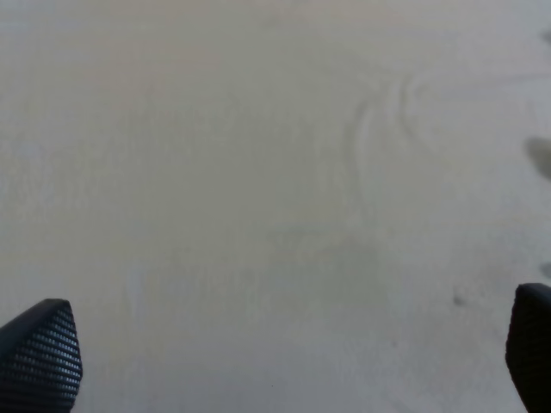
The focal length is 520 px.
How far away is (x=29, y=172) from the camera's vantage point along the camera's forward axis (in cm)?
42.6

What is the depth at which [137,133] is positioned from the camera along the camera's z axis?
0.462 metres

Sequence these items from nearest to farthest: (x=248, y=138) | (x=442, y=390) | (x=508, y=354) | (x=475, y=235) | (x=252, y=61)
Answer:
(x=508, y=354), (x=442, y=390), (x=475, y=235), (x=248, y=138), (x=252, y=61)

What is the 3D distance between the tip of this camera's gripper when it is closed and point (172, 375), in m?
0.250

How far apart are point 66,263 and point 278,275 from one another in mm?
154

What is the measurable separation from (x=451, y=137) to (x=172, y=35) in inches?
11.68

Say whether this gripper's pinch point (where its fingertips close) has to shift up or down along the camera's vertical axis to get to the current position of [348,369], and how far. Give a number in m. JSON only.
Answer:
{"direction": "down", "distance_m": 0.083}

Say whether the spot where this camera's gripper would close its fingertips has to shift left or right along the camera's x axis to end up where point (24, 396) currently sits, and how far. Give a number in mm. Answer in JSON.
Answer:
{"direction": "left", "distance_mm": 50}

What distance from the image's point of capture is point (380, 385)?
35.8 centimetres

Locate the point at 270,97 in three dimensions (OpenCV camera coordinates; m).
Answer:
(-0.007, -0.106, 0.507)

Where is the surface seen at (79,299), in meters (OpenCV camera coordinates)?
(-0.138, 0.064, 0.368)

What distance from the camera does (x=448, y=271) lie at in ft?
1.365

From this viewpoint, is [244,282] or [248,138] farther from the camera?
[248,138]

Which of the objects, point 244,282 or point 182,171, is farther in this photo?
point 182,171

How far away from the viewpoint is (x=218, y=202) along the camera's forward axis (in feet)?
1.409

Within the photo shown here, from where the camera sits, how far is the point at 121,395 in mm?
334

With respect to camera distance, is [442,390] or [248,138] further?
[248,138]

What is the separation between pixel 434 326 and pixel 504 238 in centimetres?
11.0

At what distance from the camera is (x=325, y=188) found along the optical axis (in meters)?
0.450

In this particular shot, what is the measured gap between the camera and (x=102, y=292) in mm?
373

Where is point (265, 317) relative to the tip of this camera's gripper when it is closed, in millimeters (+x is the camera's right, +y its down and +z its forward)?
(-13, 51, 256)

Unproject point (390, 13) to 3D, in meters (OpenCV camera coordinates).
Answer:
(0.129, -0.223, 0.606)

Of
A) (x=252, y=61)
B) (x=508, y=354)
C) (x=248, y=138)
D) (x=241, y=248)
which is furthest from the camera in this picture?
(x=252, y=61)

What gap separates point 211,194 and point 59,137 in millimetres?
141

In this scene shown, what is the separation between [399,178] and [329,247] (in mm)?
100

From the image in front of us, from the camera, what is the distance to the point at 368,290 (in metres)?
0.398

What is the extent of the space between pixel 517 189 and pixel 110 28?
0.423 metres
